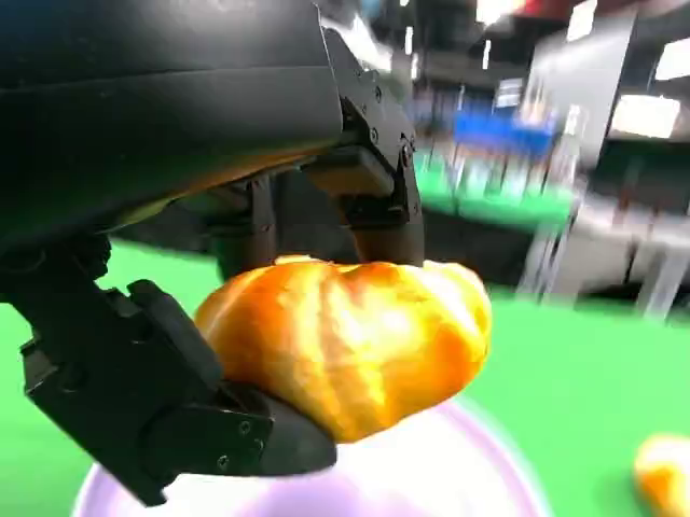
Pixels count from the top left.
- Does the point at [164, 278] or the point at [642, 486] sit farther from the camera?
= point at [164, 278]
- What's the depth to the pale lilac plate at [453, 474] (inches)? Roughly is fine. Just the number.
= 9
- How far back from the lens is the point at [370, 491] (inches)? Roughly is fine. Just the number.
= 8
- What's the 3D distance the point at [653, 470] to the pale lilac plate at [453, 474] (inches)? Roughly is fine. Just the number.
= 4
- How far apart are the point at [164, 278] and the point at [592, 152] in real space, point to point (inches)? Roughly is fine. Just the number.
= 44
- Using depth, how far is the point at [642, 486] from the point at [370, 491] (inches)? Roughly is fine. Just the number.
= 6
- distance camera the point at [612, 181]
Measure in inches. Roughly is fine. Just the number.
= 48
